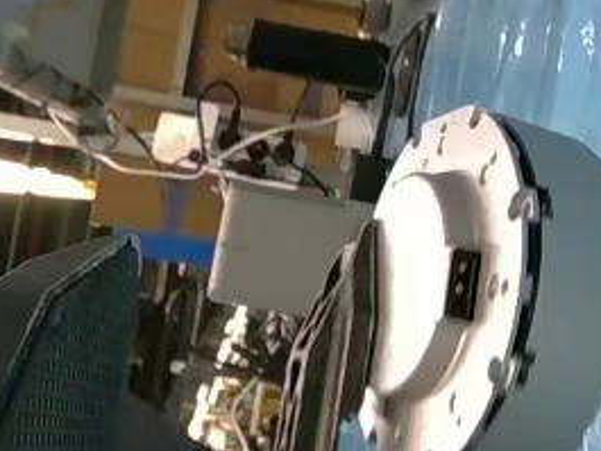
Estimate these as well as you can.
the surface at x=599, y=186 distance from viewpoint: 7.6 inches
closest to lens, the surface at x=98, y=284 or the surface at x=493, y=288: The surface at x=98, y=284
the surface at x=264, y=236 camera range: 34.4 inches
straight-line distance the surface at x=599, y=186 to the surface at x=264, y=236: 27.2 inches
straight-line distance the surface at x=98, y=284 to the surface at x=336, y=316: 5.7 inches
